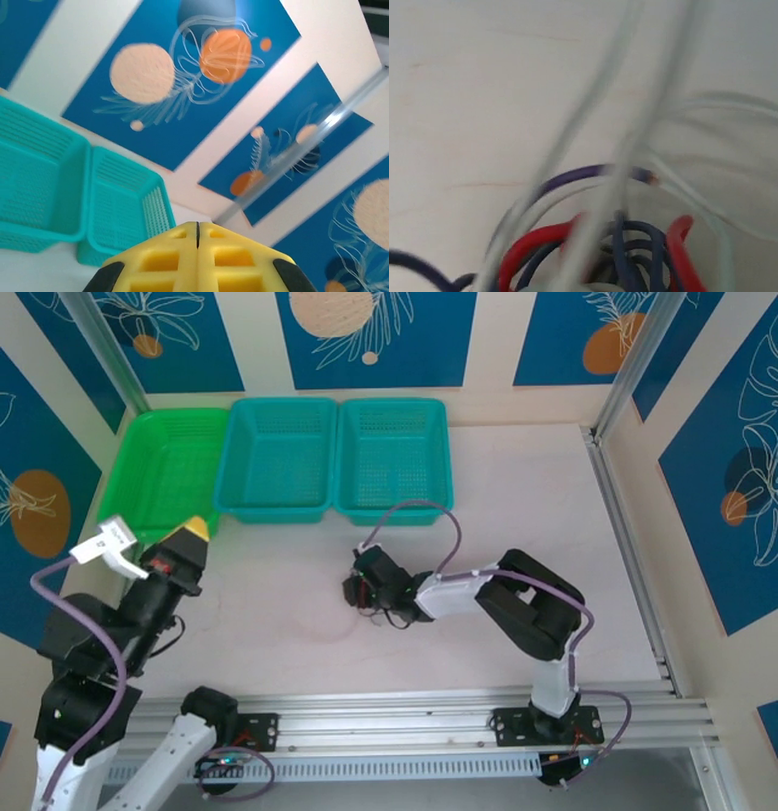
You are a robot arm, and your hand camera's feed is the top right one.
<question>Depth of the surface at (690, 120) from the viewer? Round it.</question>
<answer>10 cm</answer>
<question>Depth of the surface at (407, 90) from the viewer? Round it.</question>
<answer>13 cm</answer>
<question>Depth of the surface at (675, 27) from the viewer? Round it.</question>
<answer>11 cm</answer>
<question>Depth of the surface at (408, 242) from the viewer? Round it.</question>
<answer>12 cm</answer>
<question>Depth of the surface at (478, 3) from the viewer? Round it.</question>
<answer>13 cm</answer>
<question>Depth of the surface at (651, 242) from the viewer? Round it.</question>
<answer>9 cm</answer>
